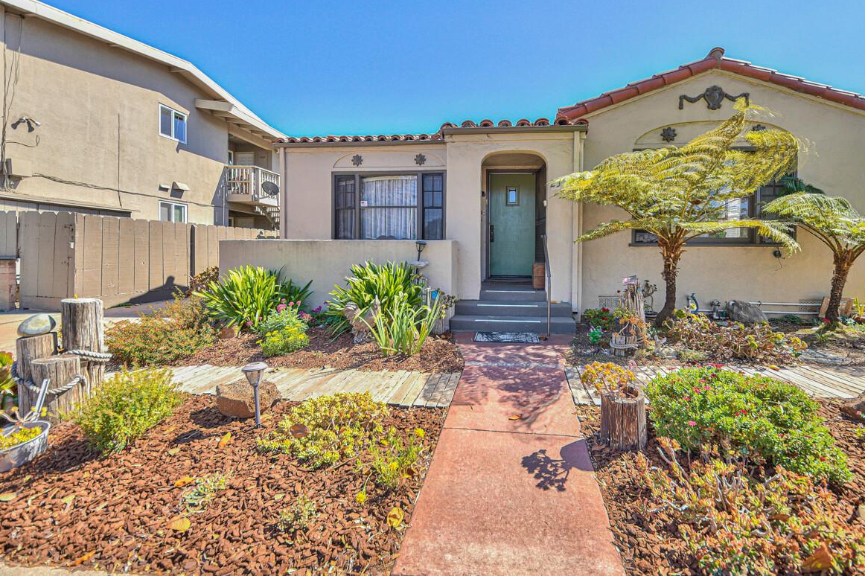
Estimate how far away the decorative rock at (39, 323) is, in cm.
310.2
